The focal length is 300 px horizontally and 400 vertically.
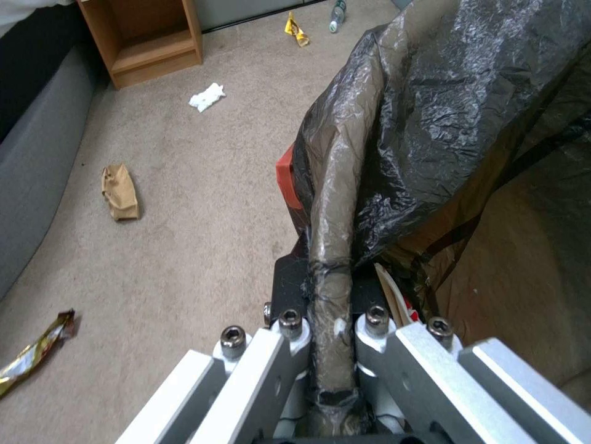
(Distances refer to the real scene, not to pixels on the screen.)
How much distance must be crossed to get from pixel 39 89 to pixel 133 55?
0.425m

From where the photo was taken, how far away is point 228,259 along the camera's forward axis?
2.226 feet

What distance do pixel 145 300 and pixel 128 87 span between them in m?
0.839

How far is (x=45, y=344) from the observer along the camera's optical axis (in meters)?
0.601

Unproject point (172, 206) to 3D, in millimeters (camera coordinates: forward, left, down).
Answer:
(803, 326, -35)

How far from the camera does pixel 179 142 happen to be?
949mm

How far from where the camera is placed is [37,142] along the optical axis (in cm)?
82.4

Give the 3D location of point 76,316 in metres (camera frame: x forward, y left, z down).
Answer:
(0.649, 0.475, 0.152)

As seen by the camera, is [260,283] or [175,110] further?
[175,110]

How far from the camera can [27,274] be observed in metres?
0.728

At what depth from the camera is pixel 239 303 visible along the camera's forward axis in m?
0.614

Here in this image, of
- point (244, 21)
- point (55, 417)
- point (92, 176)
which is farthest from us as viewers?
point (244, 21)

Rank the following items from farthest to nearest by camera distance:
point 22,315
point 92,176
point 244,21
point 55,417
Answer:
1. point 244,21
2. point 92,176
3. point 22,315
4. point 55,417

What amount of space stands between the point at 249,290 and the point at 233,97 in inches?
24.76

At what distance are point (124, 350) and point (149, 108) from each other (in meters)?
0.748

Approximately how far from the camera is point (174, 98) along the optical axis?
3.653ft

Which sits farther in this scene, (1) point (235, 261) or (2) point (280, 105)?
(2) point (280, 105)

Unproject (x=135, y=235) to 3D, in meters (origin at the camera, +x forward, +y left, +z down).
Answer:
(0.767, 0.407, 0.023)

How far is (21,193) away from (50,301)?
9.39 inches

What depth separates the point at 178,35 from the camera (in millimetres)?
1292

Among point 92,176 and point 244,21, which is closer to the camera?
point 92,176

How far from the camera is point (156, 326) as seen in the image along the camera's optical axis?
606 mm

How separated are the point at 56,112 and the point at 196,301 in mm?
717
